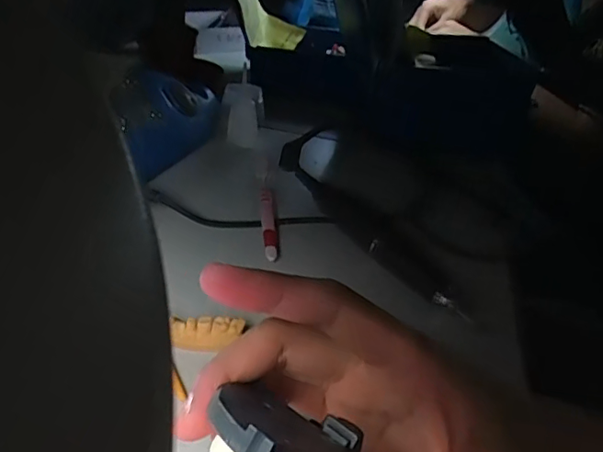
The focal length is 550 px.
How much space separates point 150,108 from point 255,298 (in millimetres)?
378

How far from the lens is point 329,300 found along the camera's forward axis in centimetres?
19.5

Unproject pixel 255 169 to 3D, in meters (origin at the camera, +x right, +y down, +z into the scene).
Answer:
(-0.046, -0.057, 0.553)

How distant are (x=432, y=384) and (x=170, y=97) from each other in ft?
1.400

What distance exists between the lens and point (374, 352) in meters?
0.203

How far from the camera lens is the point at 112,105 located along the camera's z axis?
1.562 ft

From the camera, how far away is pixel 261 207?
473mm

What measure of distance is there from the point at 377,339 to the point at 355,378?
0.093 feet

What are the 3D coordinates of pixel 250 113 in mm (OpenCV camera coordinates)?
(-55, -120, 588)

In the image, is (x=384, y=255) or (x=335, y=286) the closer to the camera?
(x=335, y=286)

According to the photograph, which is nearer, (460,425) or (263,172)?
(460,425)

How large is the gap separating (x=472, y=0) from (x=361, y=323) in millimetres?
1054

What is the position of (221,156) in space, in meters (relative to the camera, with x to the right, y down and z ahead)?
(-0.085, -0.074, 0.585)

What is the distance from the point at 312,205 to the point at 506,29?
82.3 cm

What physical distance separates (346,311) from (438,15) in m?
0.962

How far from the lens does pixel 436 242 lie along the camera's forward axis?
46.6cm

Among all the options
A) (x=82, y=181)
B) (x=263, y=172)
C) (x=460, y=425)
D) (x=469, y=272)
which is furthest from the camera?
(x=263, y=172)

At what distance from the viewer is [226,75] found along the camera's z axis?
2.580 ft

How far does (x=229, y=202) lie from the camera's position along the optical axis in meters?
0.503

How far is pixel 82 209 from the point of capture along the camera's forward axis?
49.6cm

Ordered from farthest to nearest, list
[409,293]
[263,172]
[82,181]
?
[263,172], [82,181], [409,293]

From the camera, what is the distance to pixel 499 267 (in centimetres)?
45.4

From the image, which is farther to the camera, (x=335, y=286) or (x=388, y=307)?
(x=388, y=307)
